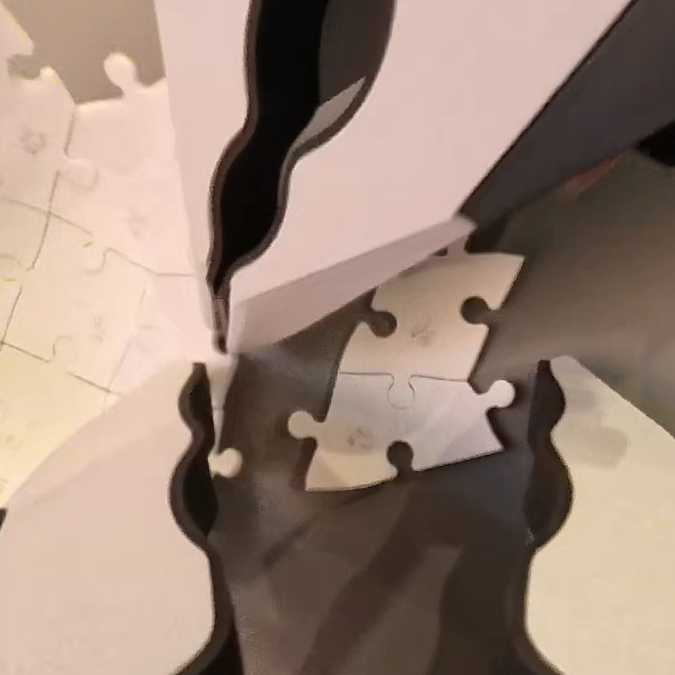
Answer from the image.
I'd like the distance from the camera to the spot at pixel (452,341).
Maybe 14.4 cm.
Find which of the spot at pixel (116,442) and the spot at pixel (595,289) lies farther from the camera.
The spot at pixel (595,289), it's more distant.
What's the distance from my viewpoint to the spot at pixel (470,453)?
Maybe 13.9 cm.
